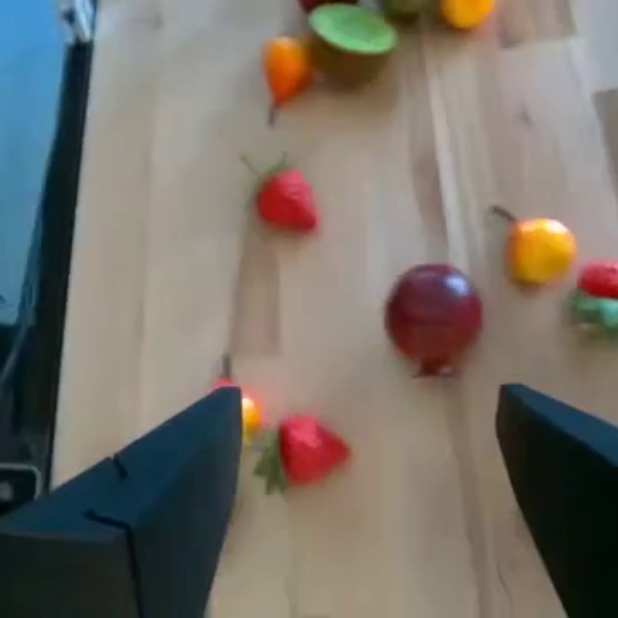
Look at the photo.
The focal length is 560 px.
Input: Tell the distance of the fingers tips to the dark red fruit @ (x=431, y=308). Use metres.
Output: 0.144
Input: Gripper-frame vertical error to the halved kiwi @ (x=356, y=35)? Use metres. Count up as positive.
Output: 0.090
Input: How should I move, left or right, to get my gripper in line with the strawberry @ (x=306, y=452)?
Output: left
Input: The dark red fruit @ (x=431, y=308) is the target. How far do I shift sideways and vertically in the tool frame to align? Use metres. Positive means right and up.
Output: [0.036, -0.031]
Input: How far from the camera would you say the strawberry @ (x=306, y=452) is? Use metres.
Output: 0.255
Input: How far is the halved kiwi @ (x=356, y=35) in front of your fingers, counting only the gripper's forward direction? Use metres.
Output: 0.249
